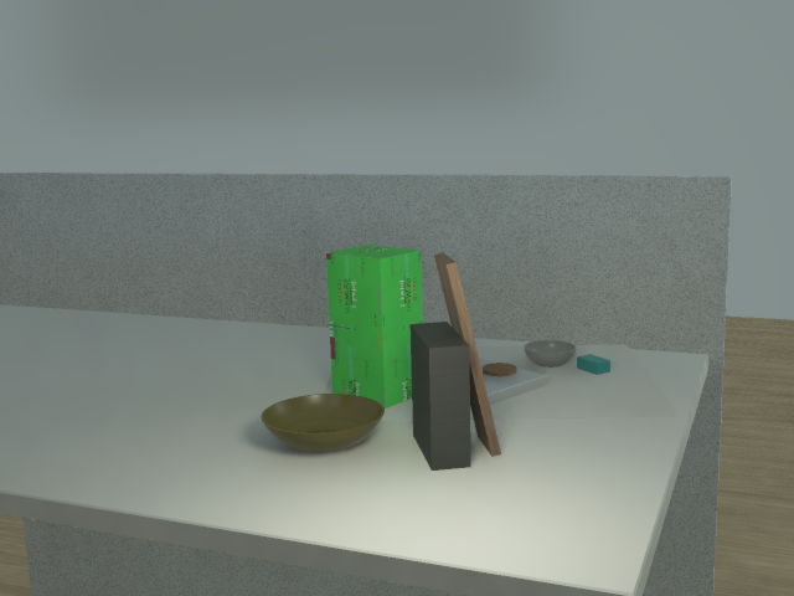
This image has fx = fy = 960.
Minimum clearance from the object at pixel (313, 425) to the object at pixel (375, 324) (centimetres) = 6.7
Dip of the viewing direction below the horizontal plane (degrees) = 12
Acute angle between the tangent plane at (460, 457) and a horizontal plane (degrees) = 90
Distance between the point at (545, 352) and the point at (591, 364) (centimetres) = 10.8
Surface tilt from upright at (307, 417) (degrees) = 47
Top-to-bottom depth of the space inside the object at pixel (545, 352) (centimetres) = 2.3
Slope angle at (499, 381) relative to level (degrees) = 1
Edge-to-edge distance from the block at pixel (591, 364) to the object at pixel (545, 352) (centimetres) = 1.0
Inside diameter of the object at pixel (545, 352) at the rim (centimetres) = 7.7
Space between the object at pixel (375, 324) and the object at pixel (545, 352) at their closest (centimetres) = 20.5
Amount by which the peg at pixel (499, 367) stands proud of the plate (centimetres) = 0.6
